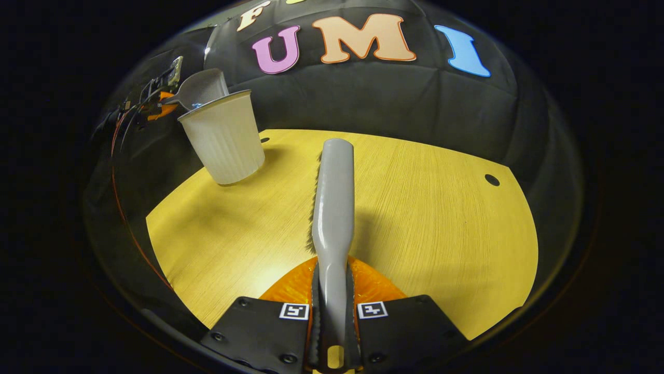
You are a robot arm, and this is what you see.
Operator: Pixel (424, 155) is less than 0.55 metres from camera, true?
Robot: yes
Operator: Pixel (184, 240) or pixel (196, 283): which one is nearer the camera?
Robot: pixel (196, 283)
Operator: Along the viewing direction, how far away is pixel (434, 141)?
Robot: 0.45 metres
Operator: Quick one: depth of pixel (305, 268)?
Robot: 0.12 metres
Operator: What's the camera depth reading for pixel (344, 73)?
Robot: 0.41 metres
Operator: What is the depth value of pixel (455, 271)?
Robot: 0.17 metres
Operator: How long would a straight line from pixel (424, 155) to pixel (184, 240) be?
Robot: 0.62 metres
